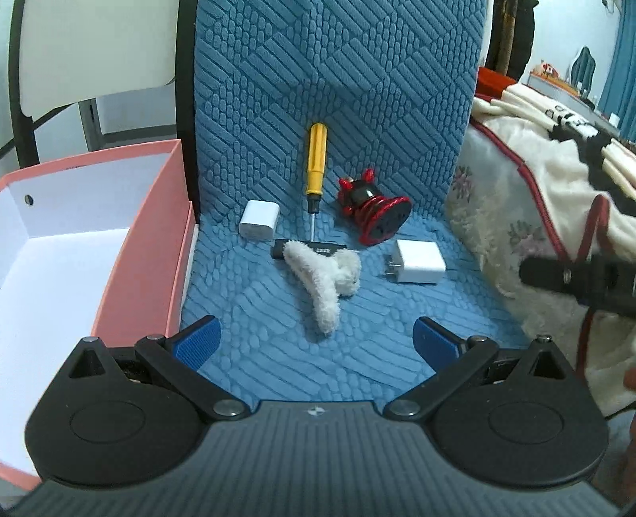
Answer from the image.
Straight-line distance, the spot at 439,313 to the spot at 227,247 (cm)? 25.2 cm.
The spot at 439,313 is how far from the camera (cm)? 30.3 cm.
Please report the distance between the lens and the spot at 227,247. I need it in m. 0.339 m.
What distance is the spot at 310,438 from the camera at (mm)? 51 mm.
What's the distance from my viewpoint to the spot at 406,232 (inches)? 15.7 in.
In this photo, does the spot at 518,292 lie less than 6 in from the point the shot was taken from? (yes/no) No.
